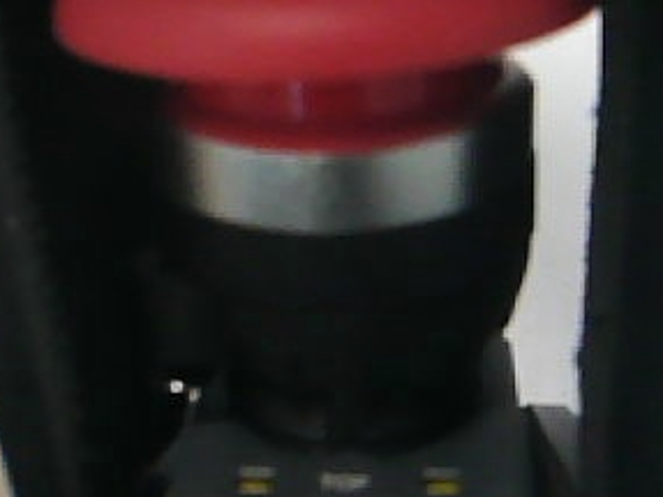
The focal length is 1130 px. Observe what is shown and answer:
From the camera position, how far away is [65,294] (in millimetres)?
85

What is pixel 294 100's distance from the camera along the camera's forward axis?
78 millimetres

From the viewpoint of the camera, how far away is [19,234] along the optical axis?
0.081 metres

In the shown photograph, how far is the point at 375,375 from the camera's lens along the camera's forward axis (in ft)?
0.282

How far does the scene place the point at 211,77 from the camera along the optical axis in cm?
7.3

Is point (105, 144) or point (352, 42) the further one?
point (105, 144)

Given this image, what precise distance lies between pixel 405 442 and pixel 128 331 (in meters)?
0.025

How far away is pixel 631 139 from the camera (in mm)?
71

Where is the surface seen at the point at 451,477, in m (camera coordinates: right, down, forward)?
(0.009, 0.018, 0.089)

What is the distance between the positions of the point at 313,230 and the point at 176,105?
1.4 cm

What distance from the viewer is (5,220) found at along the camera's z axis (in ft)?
0.268

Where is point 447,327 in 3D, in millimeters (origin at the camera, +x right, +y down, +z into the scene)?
(9, 6, 85)

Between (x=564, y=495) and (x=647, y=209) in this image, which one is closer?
(x=647, y=209)

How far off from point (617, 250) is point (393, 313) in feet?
0.056

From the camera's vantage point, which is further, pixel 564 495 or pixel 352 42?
pixel 564 495

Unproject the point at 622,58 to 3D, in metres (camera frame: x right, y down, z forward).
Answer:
(0.018, -0.012, 0.069)

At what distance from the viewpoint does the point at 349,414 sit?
0.289ft

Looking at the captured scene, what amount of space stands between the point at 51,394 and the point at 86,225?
1.3 centimetres

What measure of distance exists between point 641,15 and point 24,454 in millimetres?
59

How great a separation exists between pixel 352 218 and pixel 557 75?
38.9 centimetres

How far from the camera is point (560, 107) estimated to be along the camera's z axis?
0.445 metres
